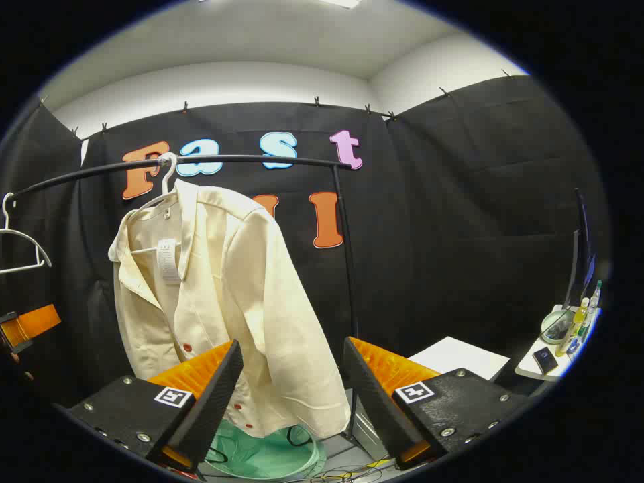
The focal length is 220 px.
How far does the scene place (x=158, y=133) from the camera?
2.618 feet

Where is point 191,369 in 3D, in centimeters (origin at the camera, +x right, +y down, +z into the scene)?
(-7.0, 8.3, 8.3)

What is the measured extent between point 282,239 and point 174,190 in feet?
0.785

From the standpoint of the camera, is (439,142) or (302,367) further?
(439,142)

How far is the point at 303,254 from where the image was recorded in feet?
3.476

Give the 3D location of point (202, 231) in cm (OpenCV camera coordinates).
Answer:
(-18.6, -1.8, 29.7)

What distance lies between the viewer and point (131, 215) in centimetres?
32.0

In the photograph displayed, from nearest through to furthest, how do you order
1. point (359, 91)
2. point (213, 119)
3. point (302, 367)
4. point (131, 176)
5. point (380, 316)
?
point (302, 367), point (131, 176), point (213, 119), point (380, 316), point (359, 91)

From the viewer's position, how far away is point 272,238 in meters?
0.289

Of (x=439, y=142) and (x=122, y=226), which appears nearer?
(x=122, y=226)

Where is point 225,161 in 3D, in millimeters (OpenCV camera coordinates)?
(-201, -201, 400)

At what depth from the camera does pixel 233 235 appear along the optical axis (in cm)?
28.7

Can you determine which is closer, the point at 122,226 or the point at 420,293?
the point at 122,226

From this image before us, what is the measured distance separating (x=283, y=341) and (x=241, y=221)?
205 mm

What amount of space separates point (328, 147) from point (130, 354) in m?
1.399

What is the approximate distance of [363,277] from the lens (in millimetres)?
1191

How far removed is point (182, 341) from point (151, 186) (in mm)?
968

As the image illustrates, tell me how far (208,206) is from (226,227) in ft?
0.212

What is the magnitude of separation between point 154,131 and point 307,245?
1.176 m

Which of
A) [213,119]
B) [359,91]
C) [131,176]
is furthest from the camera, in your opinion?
[359,91]

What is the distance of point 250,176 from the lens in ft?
3.271

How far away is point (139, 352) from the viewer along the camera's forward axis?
0.289 meters

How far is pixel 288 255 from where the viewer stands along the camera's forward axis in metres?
0.294
